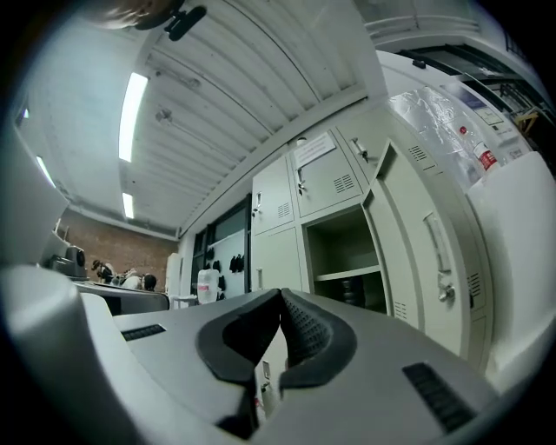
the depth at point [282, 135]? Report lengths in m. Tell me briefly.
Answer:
1.571 metres from the camera.
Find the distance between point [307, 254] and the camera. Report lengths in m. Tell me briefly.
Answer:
About 0.506 metres from the camera.
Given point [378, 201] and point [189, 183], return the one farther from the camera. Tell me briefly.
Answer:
Farther: point [189, 183]
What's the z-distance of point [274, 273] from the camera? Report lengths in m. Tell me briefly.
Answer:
About 0.570 metres from the camera.
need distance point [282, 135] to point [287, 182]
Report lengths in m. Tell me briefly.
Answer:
Best guess: 1.308 metres.
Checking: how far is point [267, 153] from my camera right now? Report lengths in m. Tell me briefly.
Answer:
About 1.711 metres from the camera.
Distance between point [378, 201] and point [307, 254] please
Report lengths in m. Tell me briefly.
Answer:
Around 0.314 metres, point to point.
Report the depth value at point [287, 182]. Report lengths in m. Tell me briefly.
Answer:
Somewhere near 0.683 metres.
